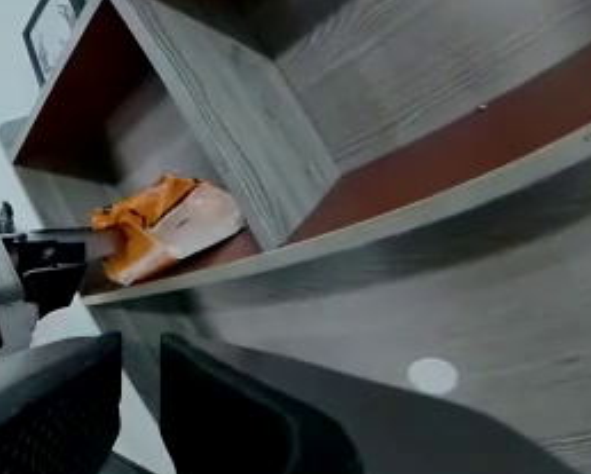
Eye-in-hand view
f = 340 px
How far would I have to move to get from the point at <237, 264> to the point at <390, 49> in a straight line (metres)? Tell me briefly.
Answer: Roughly 0.194 m.
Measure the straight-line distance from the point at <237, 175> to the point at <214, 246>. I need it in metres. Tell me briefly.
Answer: About 0.120 m.
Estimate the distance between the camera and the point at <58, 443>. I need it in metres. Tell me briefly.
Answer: About 0.069 m from the camera.
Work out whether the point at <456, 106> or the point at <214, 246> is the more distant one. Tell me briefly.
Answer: The point at <214, 246> is the more distant one.
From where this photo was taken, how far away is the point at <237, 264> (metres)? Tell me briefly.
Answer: 0.233 m from the camera.
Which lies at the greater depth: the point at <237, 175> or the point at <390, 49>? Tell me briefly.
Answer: The point at <390, 49> sits farther back.
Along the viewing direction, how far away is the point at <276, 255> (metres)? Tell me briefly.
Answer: 0.216 m.
